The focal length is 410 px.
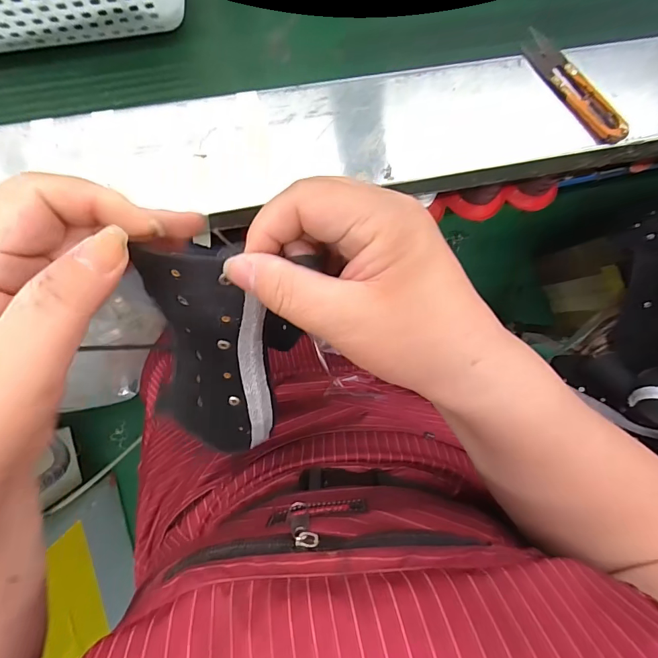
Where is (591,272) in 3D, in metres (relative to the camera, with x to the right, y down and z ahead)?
(0.609, -0.130, 0.942)

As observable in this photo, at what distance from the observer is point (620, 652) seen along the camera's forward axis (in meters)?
0.14

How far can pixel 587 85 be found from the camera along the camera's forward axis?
0.34 metres

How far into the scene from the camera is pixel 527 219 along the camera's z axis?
3.595ft

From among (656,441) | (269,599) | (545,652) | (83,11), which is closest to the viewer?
(545,652)

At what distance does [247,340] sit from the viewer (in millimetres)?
208

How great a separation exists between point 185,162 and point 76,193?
0.576ft

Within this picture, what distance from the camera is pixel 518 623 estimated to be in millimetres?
144

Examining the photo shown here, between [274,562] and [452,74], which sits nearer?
[274,562]

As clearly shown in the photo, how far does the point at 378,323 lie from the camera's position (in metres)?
0.15

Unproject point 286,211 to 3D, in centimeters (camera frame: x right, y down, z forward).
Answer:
(-1.7, -4.6, 15.9)

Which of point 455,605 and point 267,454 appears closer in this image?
point 455,605

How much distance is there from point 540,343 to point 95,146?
0.95 m

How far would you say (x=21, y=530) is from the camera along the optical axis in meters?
0.18

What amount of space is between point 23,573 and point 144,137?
277mm

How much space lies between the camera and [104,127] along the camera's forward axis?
0.29m

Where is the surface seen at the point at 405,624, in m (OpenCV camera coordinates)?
(0.027, 0.106, 0.146)

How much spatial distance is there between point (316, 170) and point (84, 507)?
846 millimetres

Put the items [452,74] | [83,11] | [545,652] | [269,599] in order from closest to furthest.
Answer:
[545,652] → [269,599] → [83,11] → [452,74]

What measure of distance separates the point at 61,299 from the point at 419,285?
0.12 meters

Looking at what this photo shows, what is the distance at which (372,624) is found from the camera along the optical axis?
0.483ft

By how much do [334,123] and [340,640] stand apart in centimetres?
32.3
